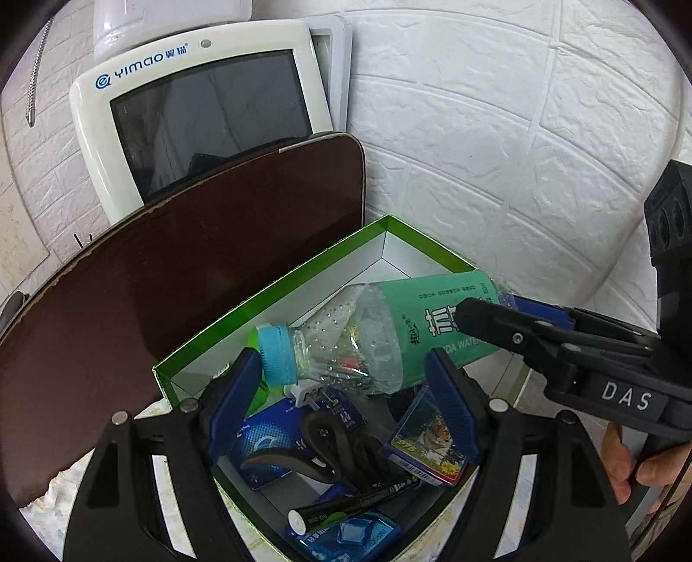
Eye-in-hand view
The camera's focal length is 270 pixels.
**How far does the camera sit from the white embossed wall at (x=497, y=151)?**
About 16.1 centimetres

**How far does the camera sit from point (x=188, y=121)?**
About 13.7 centimetres

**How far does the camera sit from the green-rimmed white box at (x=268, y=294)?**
About 21.0 centimetres

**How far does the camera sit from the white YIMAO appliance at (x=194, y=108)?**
About 13.5 centimetres

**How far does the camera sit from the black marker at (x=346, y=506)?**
About 9.9 centimetres

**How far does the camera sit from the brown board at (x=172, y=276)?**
About 14.7 centimetres

